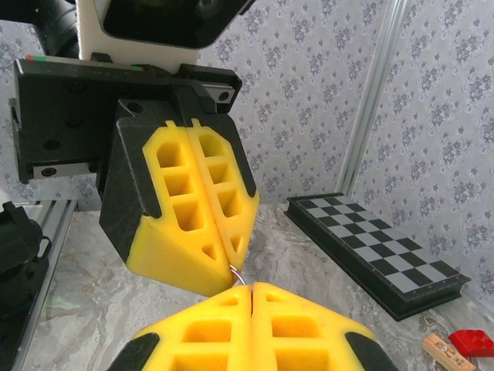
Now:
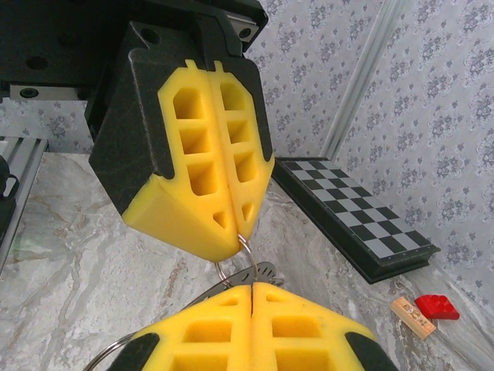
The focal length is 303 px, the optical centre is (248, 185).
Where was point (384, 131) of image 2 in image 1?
[396, 161]
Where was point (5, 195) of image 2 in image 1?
[39, 256]
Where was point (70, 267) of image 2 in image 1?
[97, 321]
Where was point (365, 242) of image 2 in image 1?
[387, 276]
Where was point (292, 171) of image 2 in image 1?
[308, 209]
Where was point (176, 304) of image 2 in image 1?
hidden
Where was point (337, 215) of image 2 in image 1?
[356, 250]
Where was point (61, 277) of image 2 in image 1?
[88, 332]
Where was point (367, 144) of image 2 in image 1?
[380, 176]
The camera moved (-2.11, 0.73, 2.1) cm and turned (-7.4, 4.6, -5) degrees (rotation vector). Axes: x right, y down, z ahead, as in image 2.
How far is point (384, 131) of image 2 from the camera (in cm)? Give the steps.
Same point in image 1: (396, 161)
Lens distortion: small
Without the rotation = (396, 161) rotated by (7.4, -4.6, 5) degrees = (372, 134)
Shift in x = 372 − 384 = -12 px
Pixels from centre = 372 − 248 = 124 px
Depth = (focal length × move right − pixels from centre × move ahead) ÷ shift = (303 × (-2.11) − 124 × 2.1) ÷ (-12) = (-639.33 − 260.4) ÷ (-12) = -899.73 ÷ (-12) = 75.0 cm
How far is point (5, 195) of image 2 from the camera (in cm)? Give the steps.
Same point in image 1: (39, 256)
Lens distortion: small
Without the rotation = (39, 256) rotated by (7.4, -4.6, 5) degrees = (1, 199)
Shift in x = 1 − 5 = -4 px, too small to triangulate
Depth by eye ≈ 42.4 cm
